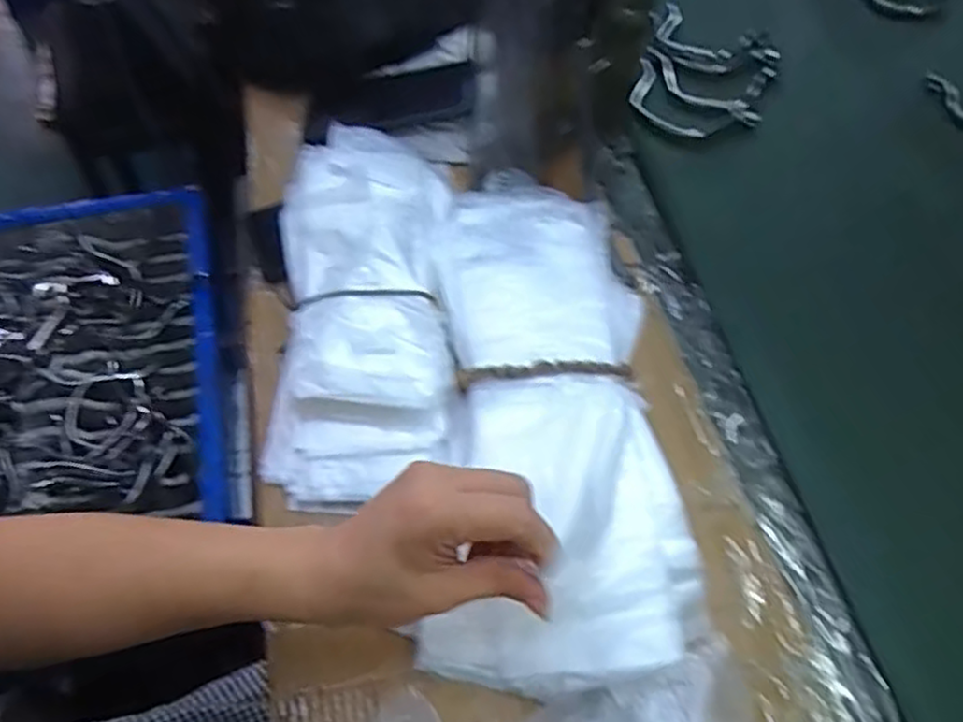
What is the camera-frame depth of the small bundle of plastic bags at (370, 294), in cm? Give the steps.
Edges: (377, 131), (349, 508)
Physical size parallel to the image plane ≈ 28.2 cm
Size in pixels = √((377 - 349)² + (508 - 131)²) = 378 px
Focal length ≈ 730 px
Depth = focal length × physical size / size in pixels = 730 × 28.2 / 378 = 54.5 cm
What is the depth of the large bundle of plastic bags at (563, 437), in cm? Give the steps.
Edges: (566, 196), (539, 698)
Physical size parallel to the image plane ≈ 34.3 cm
Size in pixels = √((566 - 539)² + (698 - 196)²) = 503 px
Depth = focal length × physical size / size in pixels = 730 × 34.3 / 503 = 49.8 cm
